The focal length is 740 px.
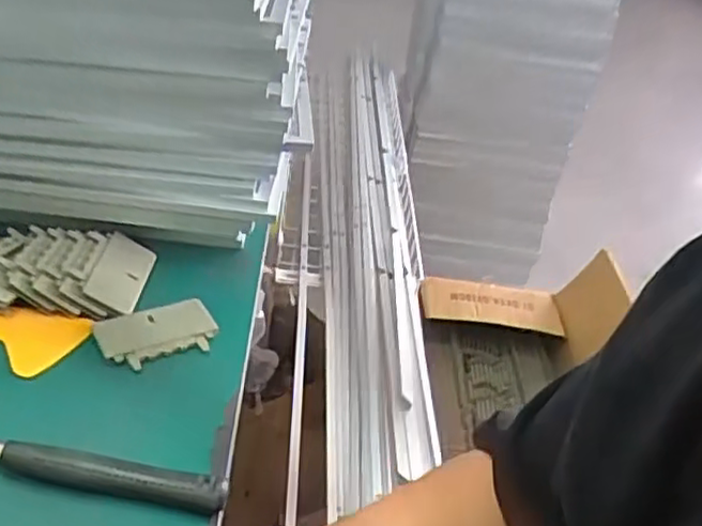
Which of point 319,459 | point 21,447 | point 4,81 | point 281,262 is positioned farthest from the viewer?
point 319,459

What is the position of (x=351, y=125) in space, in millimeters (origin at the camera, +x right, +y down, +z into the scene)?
(1, -263, 1415)

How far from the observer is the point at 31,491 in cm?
42.2

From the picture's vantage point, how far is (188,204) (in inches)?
23.05

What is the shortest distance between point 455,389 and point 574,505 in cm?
92.3

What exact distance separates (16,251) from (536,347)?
89.8 centimetres

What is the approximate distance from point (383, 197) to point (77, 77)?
2.202 ft

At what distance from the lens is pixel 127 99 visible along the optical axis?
0.536 metres

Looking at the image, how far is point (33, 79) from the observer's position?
52.5 centimetres

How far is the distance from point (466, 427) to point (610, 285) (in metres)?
0.323

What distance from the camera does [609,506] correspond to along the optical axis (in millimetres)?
312

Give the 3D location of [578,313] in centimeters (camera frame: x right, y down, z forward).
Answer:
(36.9, 8.3, 122.1)

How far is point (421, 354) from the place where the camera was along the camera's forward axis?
3.428ft

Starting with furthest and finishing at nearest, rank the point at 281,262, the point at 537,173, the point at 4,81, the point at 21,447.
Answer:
the point at 537,173 → the point at 281,262 → the point at 4,81 → the point at 21,447

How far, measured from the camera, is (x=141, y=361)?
0.520m

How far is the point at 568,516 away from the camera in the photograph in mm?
333

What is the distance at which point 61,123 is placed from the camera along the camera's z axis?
54.7 cm

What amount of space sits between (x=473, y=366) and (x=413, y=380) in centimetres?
24.0

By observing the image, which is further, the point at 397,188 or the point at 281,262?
the point at 397,188

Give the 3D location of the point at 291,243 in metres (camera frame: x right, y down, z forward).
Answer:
(-0.079, -0.026, 0.978)

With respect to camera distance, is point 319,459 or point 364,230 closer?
point 364,230

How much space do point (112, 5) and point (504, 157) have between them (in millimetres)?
1278

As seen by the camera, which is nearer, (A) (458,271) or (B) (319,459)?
(B) (319,459)
